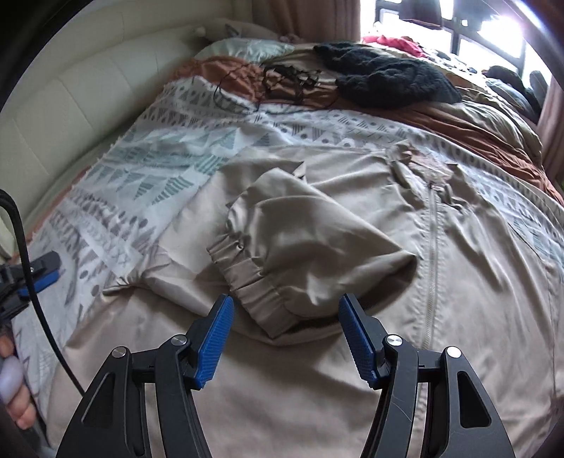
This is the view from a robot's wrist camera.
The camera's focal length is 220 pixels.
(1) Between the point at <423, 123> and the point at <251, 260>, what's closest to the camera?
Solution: the point at <251, 260>
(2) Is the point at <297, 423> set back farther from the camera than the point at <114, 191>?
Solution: no
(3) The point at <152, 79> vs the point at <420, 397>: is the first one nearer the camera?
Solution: no
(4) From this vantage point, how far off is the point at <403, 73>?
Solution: ~432 mm
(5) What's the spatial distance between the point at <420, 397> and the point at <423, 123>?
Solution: ~615 mm
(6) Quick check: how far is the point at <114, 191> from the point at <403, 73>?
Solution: ~826 mm
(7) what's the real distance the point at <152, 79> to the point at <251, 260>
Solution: ~939 mm
